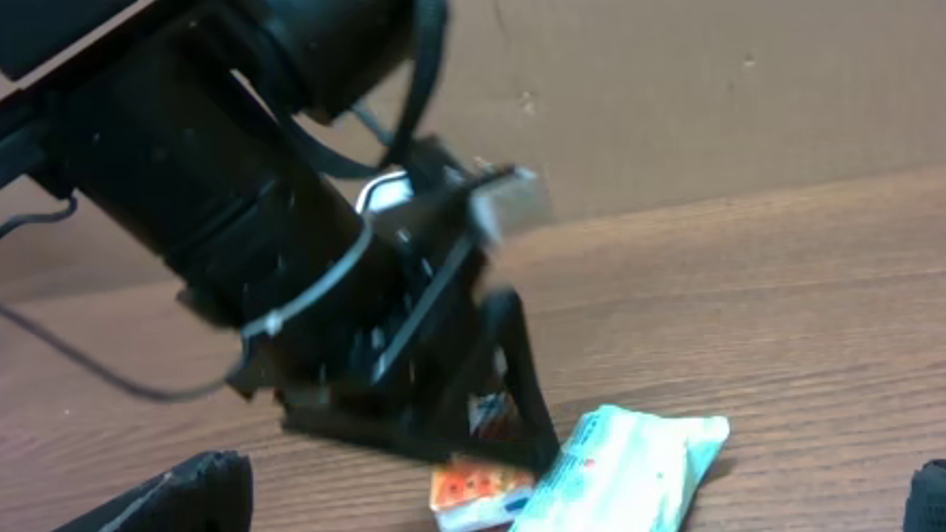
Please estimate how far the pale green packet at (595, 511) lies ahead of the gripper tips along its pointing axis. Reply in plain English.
Approx. 15 centimeters.
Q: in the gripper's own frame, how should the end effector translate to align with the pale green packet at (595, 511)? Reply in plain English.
1 centimeter right and 16 centimeters down in the tool frame.
